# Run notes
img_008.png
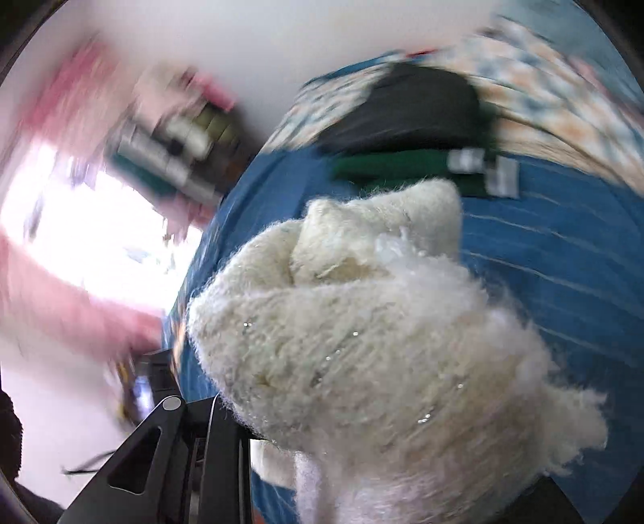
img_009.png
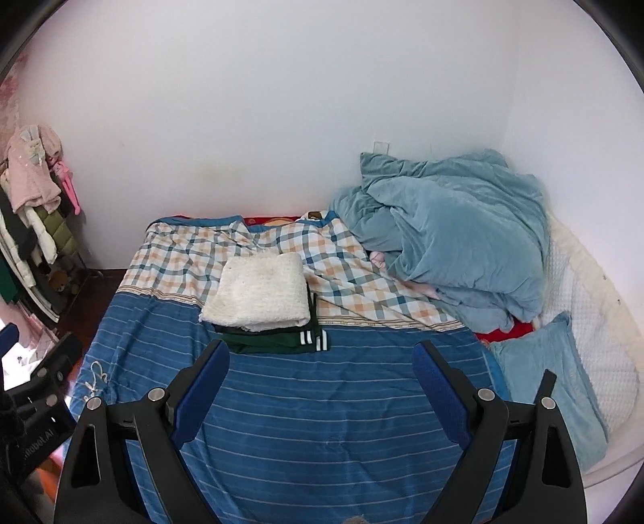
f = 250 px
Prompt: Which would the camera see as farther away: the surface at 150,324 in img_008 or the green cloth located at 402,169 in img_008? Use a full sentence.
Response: Looking at the surface at 150,324 in img_008 and the green cloth located at 402,169 in img_008, the one further back is the surface at 150,324 in img_008.

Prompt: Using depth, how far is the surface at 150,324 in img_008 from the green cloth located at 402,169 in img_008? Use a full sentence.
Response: The direct distance between the surface at 150,324 in img_008 and the green cloth located at 402,169 in img_008 works out to 261.3 cm.

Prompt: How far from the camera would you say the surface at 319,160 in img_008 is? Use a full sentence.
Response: In camera coordinates, the surface at 319,160 in img_008 has a depth of 73.8 cm.

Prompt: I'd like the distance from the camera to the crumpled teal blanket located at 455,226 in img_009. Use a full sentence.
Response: In camera coordinates, the crumpled teal blanket located at 455,226 in img_009 has a depth of 91.4 cm.

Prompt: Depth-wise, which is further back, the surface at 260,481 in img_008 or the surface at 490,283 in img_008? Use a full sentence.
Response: Between the surface at 260,481 in img_008 and the surface at 490,283 in img_008, the more distant from the lens is the surface at 260,481 in img_008.

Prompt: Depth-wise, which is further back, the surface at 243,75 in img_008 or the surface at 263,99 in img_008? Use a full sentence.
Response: Ranking the surface at 243,75 in img_008 and the surface at 263,99 in img_008 by depth, the farther comes out as the surface at 263,99 in img_008.

